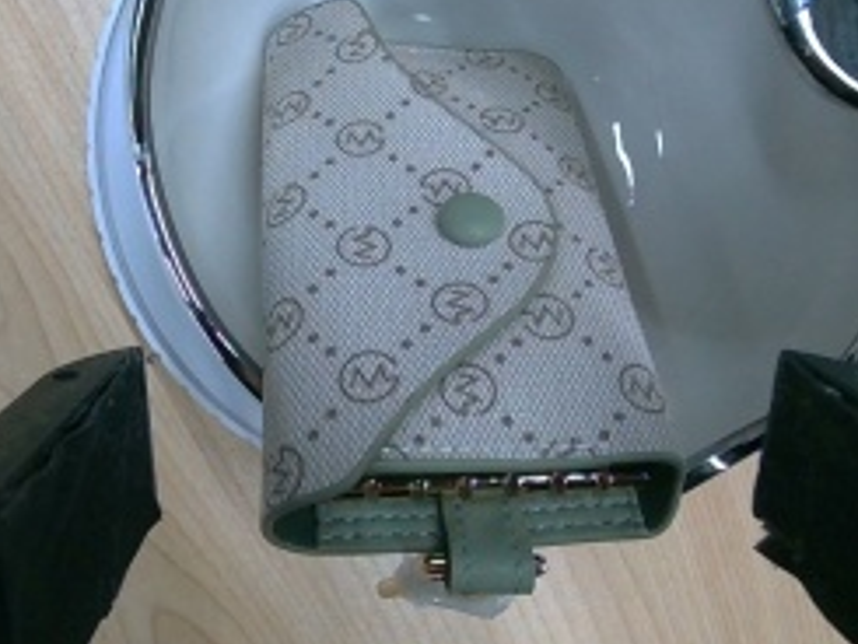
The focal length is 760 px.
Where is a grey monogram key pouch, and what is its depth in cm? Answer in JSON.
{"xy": [467, 442], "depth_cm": 10.7}
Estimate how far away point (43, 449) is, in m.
0.07
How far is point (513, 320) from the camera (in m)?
0.12
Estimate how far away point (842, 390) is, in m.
0.08
